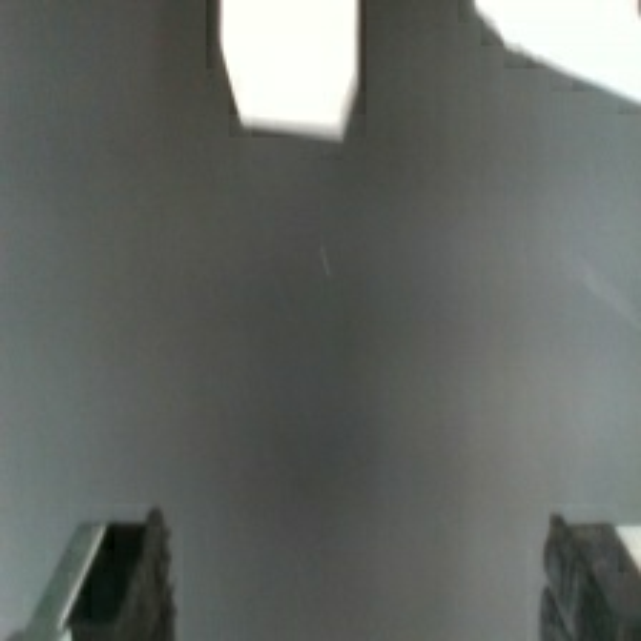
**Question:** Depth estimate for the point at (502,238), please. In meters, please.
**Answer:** About 0.139 m

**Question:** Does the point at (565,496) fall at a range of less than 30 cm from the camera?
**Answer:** Yes

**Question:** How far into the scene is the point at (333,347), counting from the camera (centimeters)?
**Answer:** About 13.6 cm

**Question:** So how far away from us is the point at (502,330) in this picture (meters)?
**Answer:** About 0.139 m

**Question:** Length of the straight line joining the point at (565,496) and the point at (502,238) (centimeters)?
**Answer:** About 4.9 cm

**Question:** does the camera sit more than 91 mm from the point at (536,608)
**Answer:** Yes

